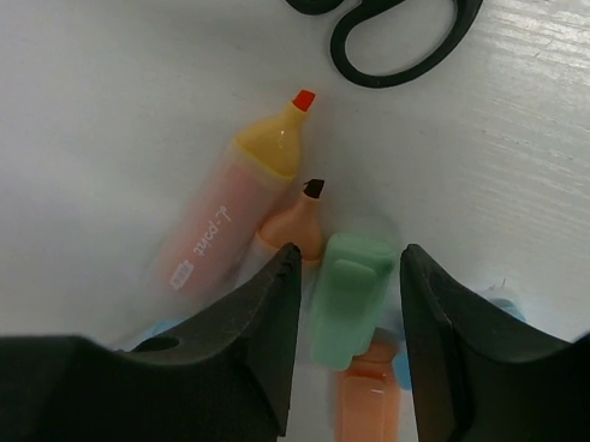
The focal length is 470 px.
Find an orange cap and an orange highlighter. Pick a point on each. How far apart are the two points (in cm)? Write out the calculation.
Orange cap: at (368, 388), depth ~ 15.9 cm
Orange highlighter: at (258, 166), depth ~ 14.7 cm
Offset across the image ~ 8.2 cm
Depth offset = 15.9 - 14.7 = 1.2 cm
Straight-line distance = sqrt(offset across the image**2 + depth offset**2) = sqrt(8.2**2 + 1.2**2) = 8.3 cm
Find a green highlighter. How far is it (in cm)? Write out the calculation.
Pixel: (357, 264)
Edge pixels: (329, 367), (365, 237)
Span in pixels = sqrt((365 - 329)**2 + (367 - 237)**2) = 135 px
Actual span ~ 4.5 cm
Depth = focal length * actual span / span in pixels = 470 * 4.5 / 135 = 15.7 cm
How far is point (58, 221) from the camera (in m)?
0.178
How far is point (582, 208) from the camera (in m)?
0.146
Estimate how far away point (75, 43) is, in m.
0.157
